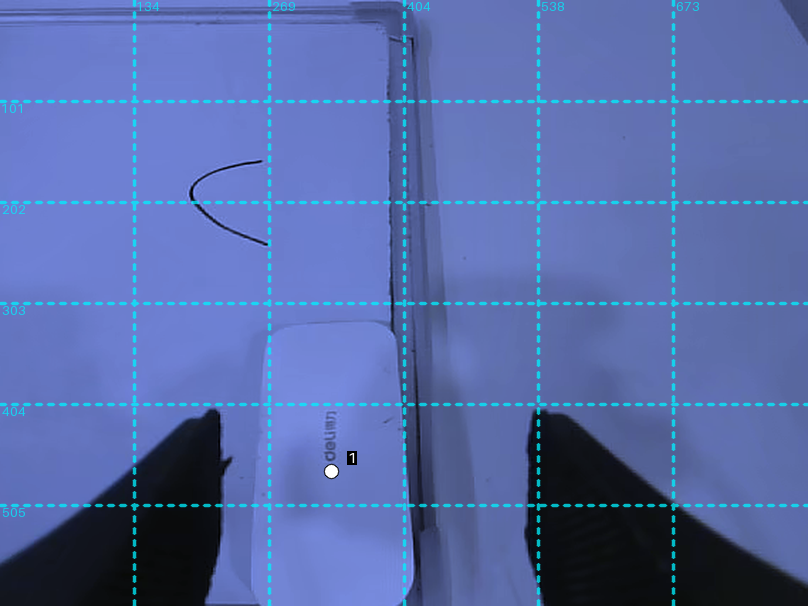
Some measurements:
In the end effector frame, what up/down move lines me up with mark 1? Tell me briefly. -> Just 10.0 cm down.
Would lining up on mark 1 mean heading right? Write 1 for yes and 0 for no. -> 0
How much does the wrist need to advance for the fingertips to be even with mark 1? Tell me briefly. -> Approx. 12.9 cm.
